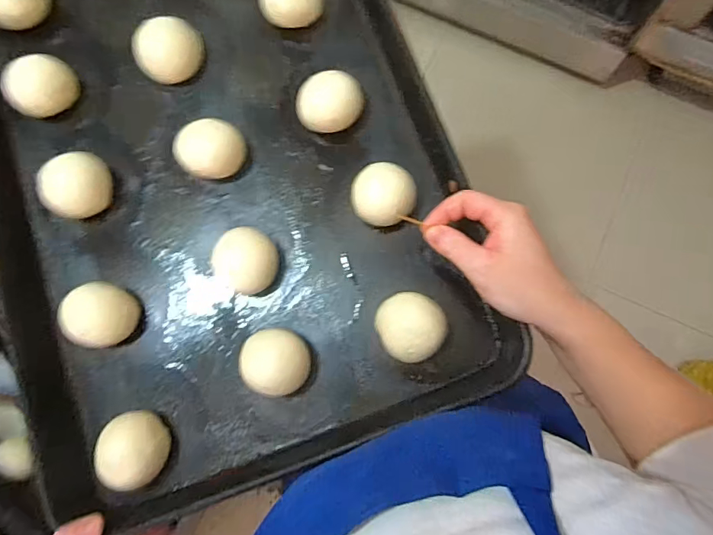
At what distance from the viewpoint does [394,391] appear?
406 mm

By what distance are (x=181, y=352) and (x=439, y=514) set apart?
0.271m

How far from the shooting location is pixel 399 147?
1.428ft

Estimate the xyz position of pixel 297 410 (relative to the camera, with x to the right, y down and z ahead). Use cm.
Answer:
(-5.0, 12.3, 41.8)

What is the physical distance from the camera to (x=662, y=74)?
60.45 inches

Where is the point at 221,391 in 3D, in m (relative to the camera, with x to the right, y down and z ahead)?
(-0.118, 0.109, 0.428)

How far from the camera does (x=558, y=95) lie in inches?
69.99

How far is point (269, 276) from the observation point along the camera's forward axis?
0.431 metres

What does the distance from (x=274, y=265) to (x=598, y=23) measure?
146.8 cm

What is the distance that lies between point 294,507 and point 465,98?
1.852 metres

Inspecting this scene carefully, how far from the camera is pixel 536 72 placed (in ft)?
5.721

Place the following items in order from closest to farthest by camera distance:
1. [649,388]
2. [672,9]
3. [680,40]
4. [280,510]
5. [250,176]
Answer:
1. [280,510]
2. [649,388]
3. [250,176]
4. [672,9]
5. [680,40]

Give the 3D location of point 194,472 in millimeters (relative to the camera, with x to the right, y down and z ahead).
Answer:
(-137, 173, 414)

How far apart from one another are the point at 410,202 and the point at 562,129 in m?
1.745

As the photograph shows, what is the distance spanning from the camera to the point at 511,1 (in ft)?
4.873

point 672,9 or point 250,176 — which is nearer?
point 250,176

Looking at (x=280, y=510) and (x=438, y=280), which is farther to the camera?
(x=438, y=280)

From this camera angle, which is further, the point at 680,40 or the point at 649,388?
the point at 680,40

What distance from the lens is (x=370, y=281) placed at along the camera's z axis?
1.383 feet

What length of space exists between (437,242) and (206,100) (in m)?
0.274

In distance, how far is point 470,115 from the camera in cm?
191.3

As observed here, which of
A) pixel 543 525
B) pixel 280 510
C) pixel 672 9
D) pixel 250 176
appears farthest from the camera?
pixel 672 9

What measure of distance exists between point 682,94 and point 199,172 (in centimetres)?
181.1
